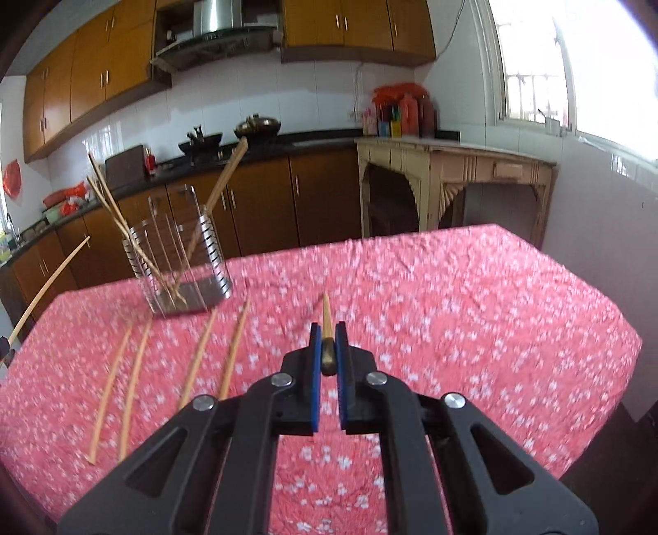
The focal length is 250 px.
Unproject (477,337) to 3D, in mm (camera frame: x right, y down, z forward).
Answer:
(177, 82, 255)

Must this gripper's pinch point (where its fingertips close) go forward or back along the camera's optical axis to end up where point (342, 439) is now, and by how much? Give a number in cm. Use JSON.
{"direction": "forward", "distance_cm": 4.7}

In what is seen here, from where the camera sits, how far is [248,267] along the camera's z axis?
436 millimetres

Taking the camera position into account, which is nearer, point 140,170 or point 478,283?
point 478,283

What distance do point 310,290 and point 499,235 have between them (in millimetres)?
475

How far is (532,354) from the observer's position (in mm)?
212

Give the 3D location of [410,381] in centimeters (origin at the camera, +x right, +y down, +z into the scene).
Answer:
(8.0, 10.9, 21.9)

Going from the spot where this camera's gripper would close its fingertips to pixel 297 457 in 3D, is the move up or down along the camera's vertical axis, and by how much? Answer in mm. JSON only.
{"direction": "down", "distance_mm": 116}

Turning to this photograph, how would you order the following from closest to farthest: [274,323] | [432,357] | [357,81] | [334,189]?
[432,357]
[274,323]
[334,189]
[357,81]

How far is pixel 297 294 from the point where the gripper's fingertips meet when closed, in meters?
0.235

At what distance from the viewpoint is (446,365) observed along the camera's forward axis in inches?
9.04

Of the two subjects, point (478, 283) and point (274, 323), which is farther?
point (478, 283)

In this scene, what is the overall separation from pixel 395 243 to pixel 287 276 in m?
0.223

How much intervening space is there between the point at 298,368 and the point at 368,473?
14.6cm

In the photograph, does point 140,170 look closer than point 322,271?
No

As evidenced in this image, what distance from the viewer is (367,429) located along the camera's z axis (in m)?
0.061

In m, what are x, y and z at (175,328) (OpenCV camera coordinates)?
(-0.215, 0.084, 0.304)

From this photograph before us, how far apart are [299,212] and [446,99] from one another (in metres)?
1.382

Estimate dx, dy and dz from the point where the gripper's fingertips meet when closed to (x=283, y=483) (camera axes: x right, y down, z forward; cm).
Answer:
(-3.6, 13.0, 1.2)

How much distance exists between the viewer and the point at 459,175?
708 millimetres

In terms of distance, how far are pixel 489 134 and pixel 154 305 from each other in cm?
173.6

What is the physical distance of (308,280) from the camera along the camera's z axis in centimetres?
39.2

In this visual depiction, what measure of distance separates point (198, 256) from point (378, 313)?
0.254m

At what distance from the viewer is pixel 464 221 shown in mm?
1630

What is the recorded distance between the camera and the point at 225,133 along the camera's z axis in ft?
5.260

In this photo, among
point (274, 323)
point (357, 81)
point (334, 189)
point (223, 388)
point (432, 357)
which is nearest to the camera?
point (223, 388)

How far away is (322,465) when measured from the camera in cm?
15.6
